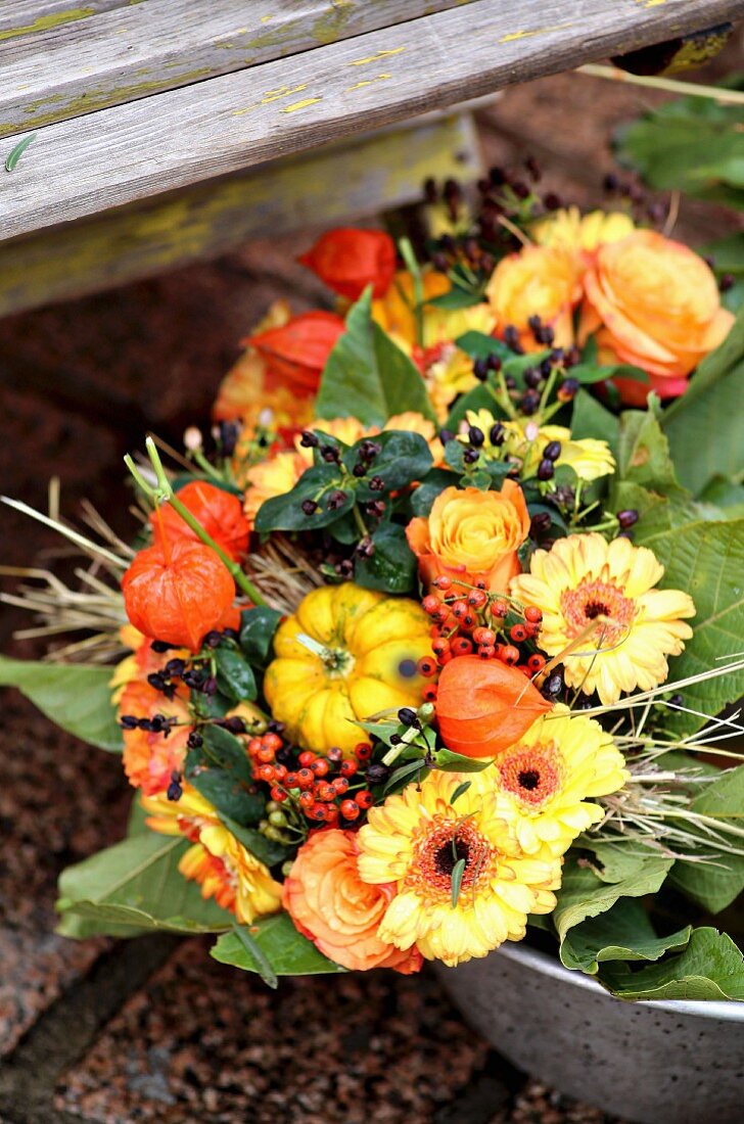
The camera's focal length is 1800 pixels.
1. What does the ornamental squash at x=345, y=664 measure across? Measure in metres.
Edge to edge, the ornamental squash at x=345, y=664 spans 0.078 m.
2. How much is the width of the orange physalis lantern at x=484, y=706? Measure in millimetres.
The orange physalis lantern at x=484, y=706 is approximately 46 mm in width.
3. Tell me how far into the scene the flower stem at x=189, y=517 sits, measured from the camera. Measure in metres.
Along the camera's viewing axis, the flower stem at x=189, y=517 is 0.753 m out.
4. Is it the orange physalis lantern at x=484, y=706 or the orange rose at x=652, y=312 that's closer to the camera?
Comparing how far the orange physalis lantern at x=484, y=706 and the orange rose at x=652, y=312 are from the camera, the nearer is the orange physalis lantern.
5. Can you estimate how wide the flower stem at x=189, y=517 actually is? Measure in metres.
A gripper closing on the flower stem at x=189, y=517 needs an opening of about 0.005 m.
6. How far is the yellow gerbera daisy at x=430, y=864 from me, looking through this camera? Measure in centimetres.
The distance from the camera to the yellow gerbera daisy at x=430, y=864 is 73.9 cm.
